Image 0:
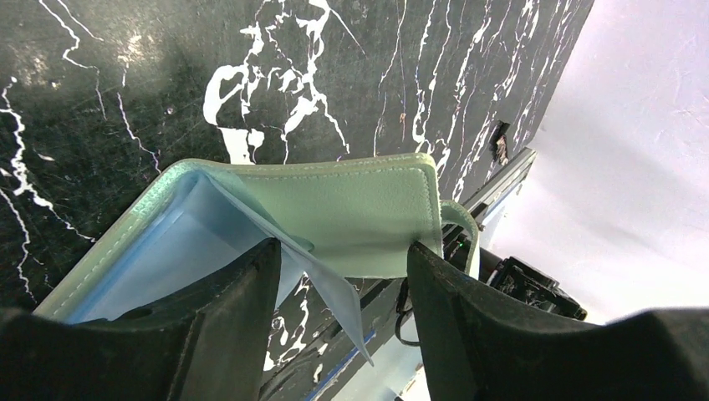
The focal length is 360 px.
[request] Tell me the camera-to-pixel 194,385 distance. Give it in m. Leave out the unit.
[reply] 0.068
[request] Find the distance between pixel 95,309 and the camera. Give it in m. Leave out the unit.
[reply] 0.118
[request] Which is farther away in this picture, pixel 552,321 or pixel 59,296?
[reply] pixel 59,296
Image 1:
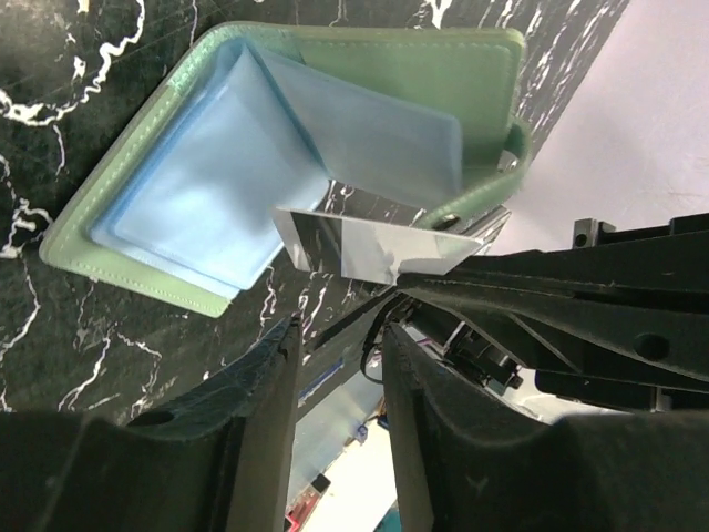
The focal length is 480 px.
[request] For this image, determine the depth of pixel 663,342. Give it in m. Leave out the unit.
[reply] 0.146
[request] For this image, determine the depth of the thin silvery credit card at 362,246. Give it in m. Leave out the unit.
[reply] 0.153
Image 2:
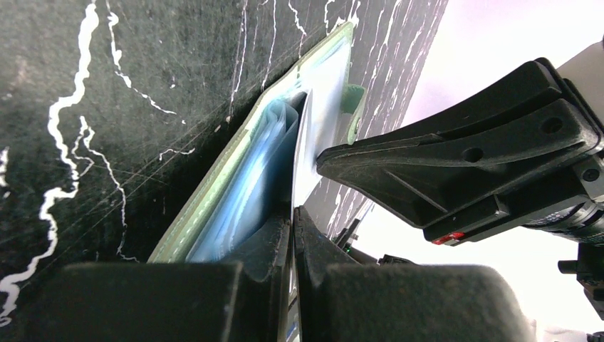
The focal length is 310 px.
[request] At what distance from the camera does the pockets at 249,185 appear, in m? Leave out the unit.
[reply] 0.103
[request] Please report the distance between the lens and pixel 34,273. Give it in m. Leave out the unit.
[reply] 0.063
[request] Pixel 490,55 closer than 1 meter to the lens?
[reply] Yes
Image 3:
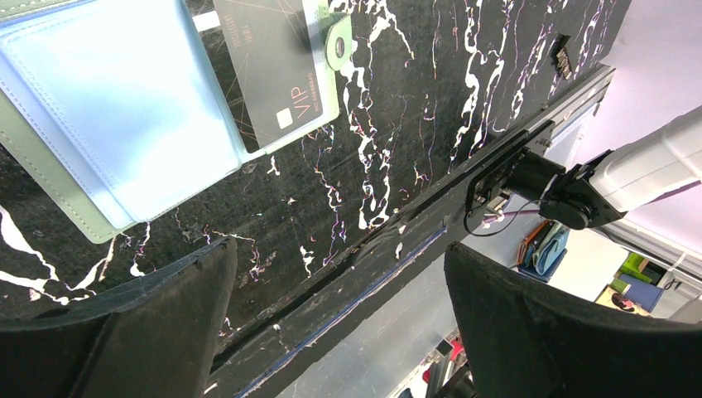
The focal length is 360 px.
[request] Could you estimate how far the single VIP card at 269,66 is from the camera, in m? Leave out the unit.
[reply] 0.183
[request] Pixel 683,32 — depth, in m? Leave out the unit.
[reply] 0.512
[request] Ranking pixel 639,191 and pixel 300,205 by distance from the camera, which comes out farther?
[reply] pixel 639,191
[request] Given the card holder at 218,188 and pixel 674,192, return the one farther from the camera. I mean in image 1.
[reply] pixel 674,192
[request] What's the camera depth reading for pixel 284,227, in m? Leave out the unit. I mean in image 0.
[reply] 0.138
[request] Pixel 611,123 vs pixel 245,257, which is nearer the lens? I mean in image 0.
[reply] pixel 245,257
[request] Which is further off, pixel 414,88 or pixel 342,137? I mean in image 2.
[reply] pixel 414,88
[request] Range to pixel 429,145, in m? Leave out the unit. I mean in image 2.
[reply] 0.163
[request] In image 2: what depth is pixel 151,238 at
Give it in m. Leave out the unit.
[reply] 0.091
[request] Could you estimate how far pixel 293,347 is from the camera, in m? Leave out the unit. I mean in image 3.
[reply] 0.382
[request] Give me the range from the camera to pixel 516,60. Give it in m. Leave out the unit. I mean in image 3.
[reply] 0.378
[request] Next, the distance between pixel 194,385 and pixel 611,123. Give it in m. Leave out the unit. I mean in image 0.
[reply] 0.629
